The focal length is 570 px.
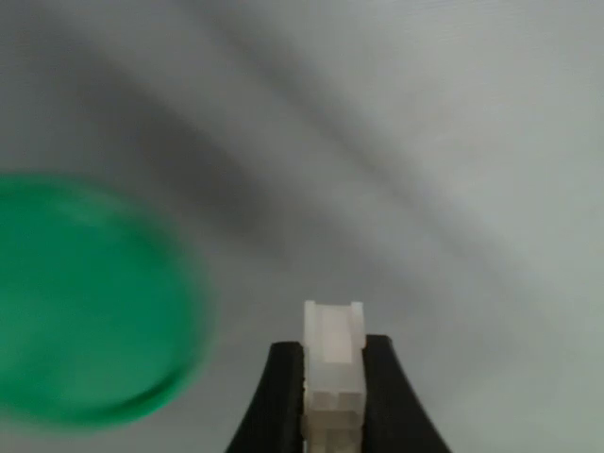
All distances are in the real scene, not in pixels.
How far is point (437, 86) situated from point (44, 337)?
12.3cm

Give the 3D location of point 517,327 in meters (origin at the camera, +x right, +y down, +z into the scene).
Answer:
(0.063, 0.030, 0.170)

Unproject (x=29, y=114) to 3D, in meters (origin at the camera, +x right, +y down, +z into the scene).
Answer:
(-0.063, -0.026, 0.134)

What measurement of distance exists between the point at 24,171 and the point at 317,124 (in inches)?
2.83

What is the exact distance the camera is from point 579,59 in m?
0.134

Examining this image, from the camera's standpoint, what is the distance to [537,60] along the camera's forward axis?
134mm

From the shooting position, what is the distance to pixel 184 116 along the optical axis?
0.136 meters

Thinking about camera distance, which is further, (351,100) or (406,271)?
(406,271)

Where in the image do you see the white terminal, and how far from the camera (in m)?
[332, 354], 0.098 m

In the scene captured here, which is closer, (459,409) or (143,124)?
(143,124)

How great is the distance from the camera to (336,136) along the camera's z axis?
140mm

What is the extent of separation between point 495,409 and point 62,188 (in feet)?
0.476

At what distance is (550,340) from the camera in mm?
173

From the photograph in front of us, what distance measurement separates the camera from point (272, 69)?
0.431ft

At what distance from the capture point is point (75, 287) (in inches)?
6.00

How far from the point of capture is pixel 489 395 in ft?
0.599
